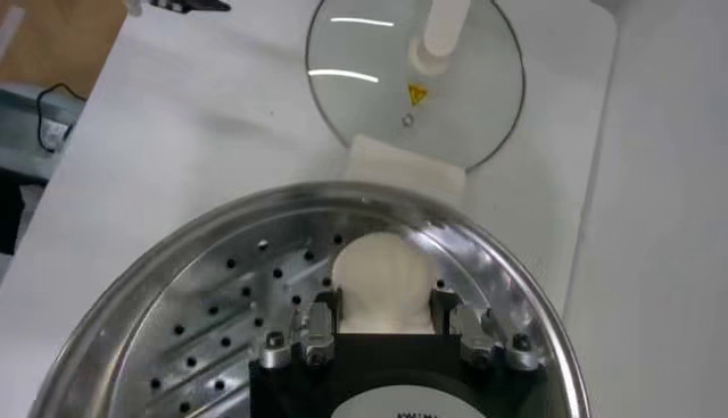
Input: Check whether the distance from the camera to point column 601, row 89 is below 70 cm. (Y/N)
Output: Y
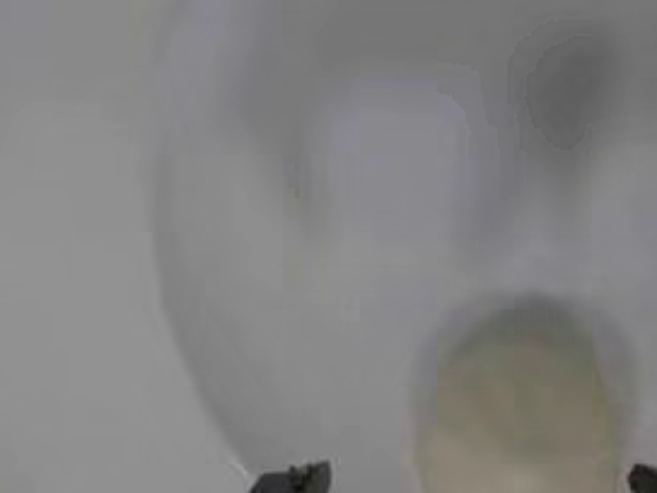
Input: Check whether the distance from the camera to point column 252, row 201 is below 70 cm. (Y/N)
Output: Y
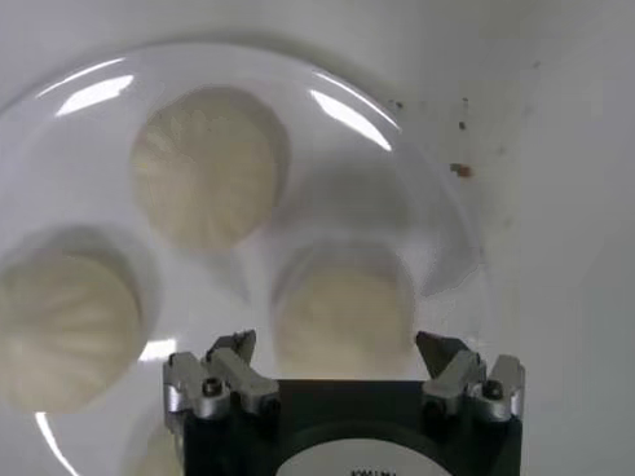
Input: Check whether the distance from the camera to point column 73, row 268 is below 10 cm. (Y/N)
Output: N
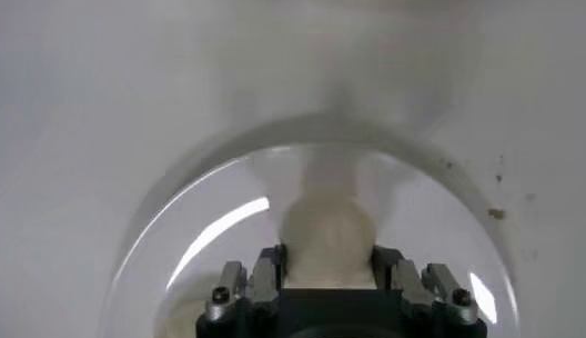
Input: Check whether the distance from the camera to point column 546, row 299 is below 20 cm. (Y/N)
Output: N
